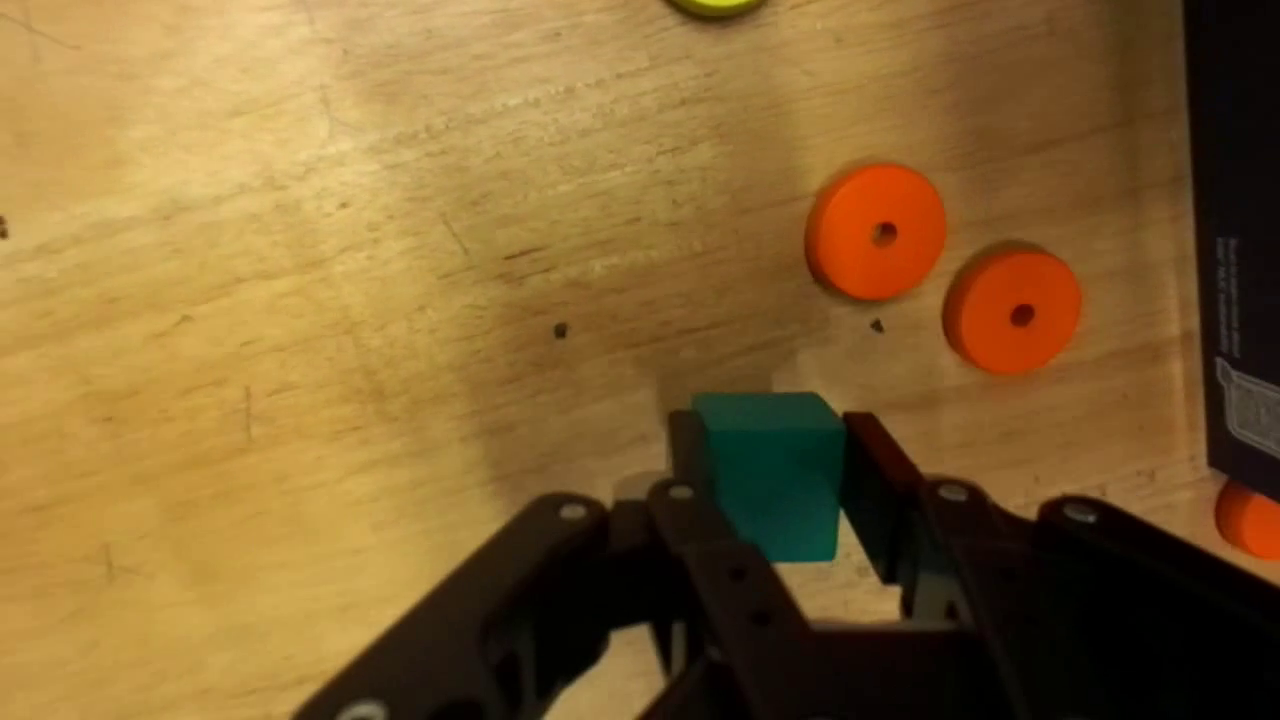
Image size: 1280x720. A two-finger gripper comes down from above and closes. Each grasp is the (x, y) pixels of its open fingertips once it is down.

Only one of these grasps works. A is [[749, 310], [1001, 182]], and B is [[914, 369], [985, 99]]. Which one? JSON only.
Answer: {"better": "A", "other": "slips"}

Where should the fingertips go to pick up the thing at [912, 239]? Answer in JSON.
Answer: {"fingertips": [[824, 326], [917, 126]]}

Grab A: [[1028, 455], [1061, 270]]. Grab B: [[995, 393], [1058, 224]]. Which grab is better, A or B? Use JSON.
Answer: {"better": "B", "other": "finger_hits_object"}

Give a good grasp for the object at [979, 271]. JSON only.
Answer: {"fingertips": [[952, 395], [1057, 214]]}

